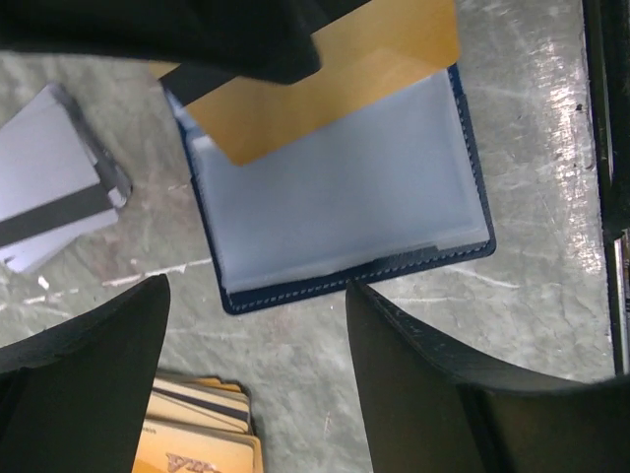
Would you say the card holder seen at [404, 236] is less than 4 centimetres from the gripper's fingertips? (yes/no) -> No.
